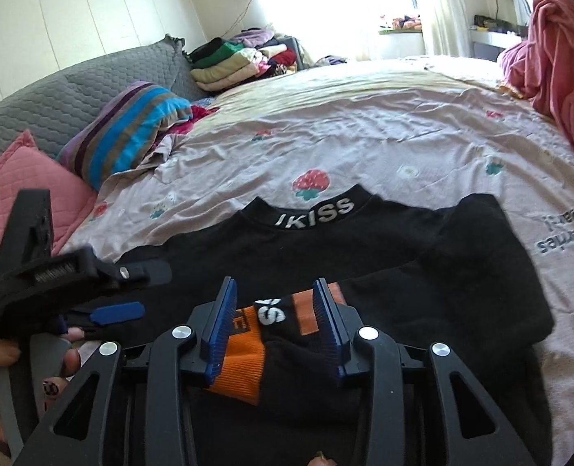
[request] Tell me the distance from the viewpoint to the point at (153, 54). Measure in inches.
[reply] About 44.9 in
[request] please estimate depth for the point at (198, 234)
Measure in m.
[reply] About 0.326 m
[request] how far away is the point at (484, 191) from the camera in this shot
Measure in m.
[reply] About 0.250 m
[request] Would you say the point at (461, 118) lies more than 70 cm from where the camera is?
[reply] No
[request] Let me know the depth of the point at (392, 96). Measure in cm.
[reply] About 52.7 cm
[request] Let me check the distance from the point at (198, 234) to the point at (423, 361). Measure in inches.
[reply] About 12.2 in
